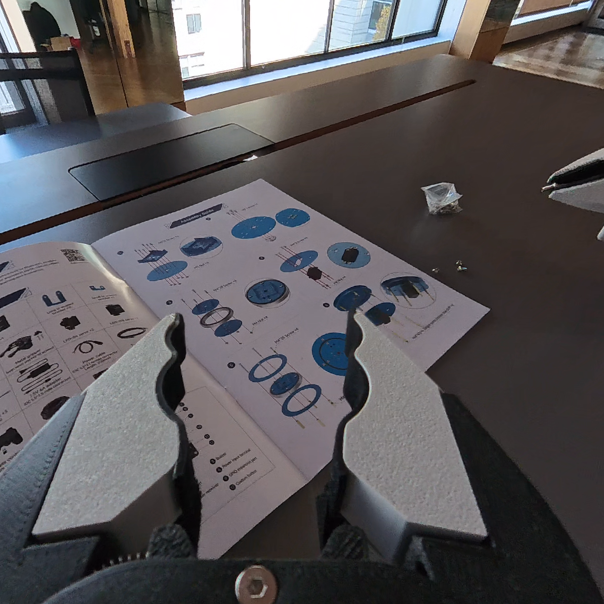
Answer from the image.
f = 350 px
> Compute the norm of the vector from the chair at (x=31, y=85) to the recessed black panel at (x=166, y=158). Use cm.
196 cm or so.
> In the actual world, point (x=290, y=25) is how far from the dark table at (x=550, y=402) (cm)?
They're about 487 cm apart.
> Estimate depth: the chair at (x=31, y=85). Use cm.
176 cm from the camera.
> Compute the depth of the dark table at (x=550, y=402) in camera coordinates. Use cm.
That's 24 cm.
